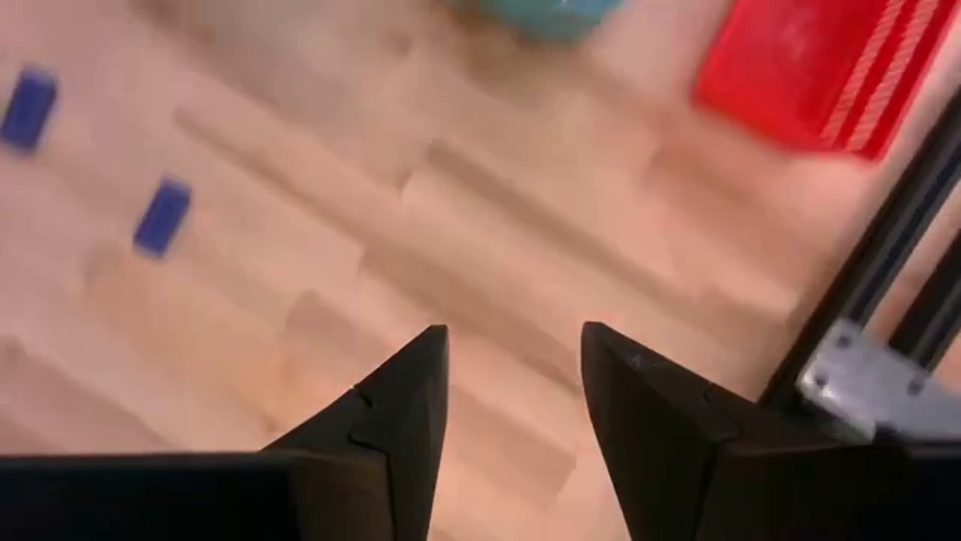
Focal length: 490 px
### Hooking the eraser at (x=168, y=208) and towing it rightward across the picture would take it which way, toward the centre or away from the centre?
toward the centre

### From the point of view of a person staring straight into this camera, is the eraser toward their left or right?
right

